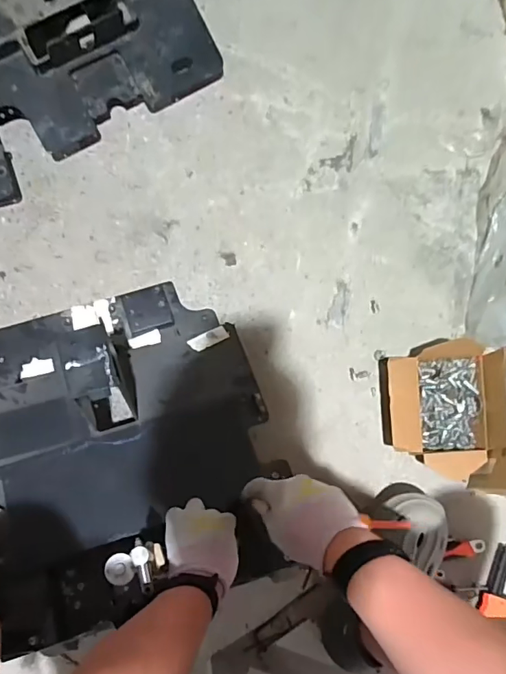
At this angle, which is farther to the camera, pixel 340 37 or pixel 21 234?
pixel 340 37

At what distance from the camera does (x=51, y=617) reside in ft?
1.70

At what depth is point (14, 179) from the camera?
883 millimetres

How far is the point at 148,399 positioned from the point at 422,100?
0.73 metres

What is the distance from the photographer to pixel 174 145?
36.63 inches

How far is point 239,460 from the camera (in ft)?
2.10

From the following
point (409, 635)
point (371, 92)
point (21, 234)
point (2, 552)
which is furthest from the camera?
point (371, 92)

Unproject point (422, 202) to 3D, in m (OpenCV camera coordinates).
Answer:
(0.295, -0.218, 0.957)

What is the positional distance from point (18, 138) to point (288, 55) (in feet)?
1.63

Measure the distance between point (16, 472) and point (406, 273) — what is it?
0.72 m

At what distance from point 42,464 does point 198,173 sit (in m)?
0.57

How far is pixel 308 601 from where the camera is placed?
2.347 feet

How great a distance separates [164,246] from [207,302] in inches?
4.83

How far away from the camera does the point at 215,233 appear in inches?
34.97

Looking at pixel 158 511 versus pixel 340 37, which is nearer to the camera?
pixel 158 511

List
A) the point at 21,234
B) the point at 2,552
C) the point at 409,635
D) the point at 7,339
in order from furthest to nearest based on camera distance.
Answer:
the point at 21,234 → the point at 7,339 → the point at 2,552 → the point at 409,635

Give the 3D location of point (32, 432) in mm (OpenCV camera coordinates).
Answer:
(-321, 142, 653)

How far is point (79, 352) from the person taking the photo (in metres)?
0.59

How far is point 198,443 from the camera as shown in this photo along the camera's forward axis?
0.64 meters

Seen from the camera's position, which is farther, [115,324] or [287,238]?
[287,238]

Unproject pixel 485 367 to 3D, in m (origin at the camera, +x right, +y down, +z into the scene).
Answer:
(0.377, 0.063, 0.823)

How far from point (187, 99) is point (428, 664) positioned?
0.94 meters

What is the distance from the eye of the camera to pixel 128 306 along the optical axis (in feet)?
2.61
